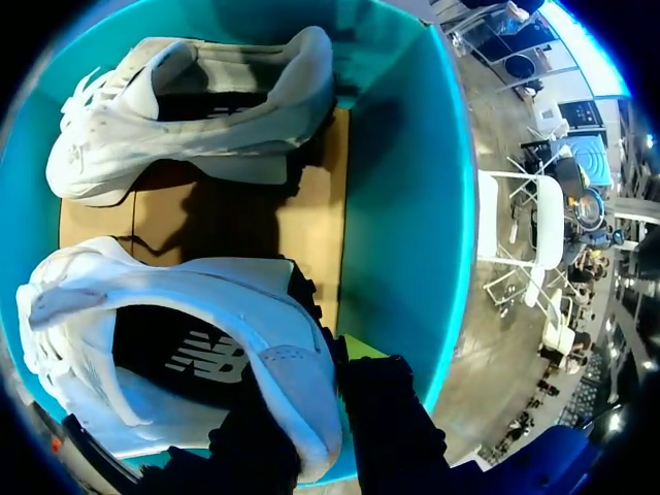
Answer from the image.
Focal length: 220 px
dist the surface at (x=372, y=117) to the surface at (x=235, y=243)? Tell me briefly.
Best guess: 16.1 centimeters.
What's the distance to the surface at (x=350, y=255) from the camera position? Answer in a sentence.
I'd estimate 19.5 centimeters.
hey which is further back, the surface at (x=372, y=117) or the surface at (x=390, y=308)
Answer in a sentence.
The surface at (x=372, y=117) is further.
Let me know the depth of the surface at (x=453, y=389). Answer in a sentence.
Its depth is about 152.2 centimeters.
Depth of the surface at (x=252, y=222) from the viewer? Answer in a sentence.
It's 18.2 centimeters away.
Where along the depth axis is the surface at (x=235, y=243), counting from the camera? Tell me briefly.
Somewhere near 17.9 centimeters.
